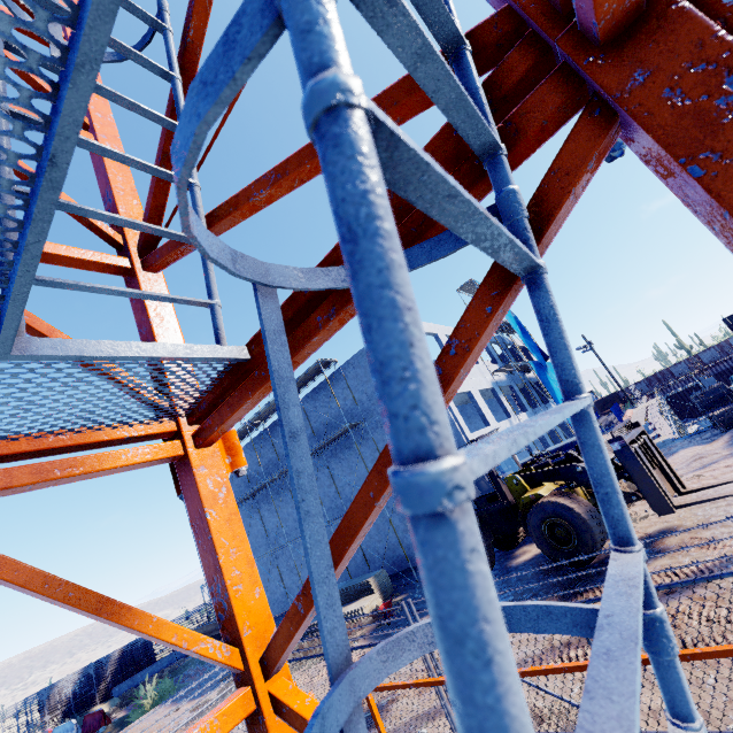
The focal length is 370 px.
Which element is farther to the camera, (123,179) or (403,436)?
(123,179)

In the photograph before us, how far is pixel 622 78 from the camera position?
0.80m

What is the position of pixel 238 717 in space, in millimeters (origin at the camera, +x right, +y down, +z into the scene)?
(-537, 1472, 1542)

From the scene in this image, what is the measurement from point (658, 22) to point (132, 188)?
10.2 ft

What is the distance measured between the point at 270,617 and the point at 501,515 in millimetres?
12806

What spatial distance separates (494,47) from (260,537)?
1203 inches

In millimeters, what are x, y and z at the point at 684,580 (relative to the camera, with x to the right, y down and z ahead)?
(2736, 1845, 3165)

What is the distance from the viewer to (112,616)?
1450 millimetres

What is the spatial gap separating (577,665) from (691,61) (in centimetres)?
284

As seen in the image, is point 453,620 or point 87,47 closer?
point 453,620

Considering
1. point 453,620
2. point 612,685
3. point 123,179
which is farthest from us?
point 123,179

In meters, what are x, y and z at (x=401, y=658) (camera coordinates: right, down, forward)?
(0.08, 0.67, 0.84)

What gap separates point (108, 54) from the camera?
2.14m

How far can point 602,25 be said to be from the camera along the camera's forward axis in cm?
76

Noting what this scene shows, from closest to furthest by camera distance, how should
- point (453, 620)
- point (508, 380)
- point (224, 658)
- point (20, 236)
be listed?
1. point (453, 620)
2. point (20, 236)
3. point (224, 658)
4. point (508, 380)

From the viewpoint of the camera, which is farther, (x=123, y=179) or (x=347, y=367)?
(x=347, y=367)

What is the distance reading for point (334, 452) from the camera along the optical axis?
22.6 m

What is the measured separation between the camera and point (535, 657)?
7.33 meters

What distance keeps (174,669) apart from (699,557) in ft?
97.8

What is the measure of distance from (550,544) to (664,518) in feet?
11.5

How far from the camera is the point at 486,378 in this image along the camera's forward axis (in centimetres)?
2417

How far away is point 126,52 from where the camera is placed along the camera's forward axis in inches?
68.0

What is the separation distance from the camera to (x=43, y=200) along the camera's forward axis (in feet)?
2.42
